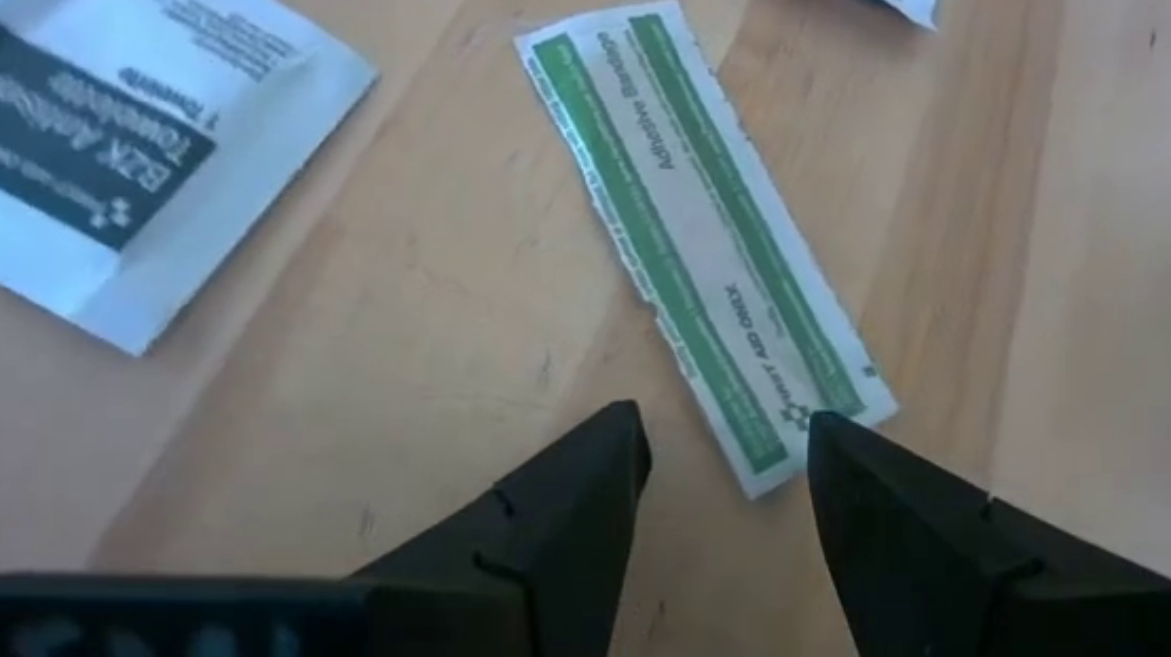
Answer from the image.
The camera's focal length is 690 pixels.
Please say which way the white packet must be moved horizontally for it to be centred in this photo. Right
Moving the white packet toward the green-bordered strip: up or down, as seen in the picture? Down
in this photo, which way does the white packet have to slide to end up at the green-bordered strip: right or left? Right
